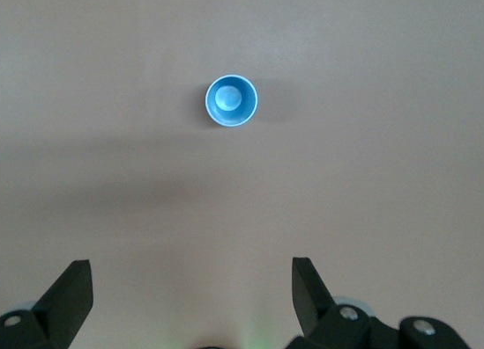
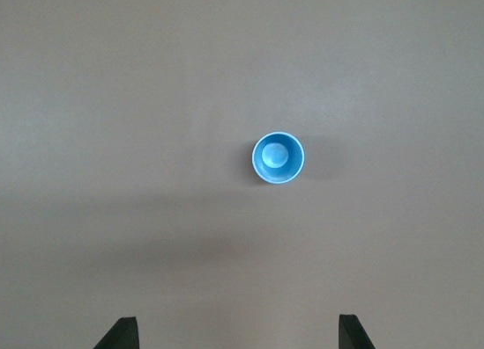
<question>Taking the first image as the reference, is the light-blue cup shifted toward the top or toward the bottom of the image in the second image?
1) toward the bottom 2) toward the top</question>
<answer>1</answer>
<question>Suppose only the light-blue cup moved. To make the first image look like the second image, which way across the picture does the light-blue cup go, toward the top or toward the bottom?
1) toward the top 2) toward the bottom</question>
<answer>2</answer>
